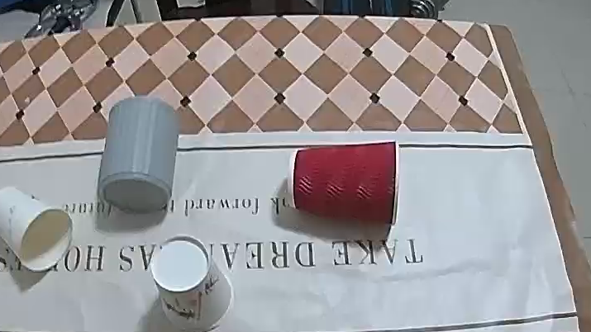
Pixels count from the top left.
The real width of the red cup at x=334, y=180 is roughly 103 millimetres.
The camera sees the white paper cup at x=35, y=228 at a depth of 464 millimetres.
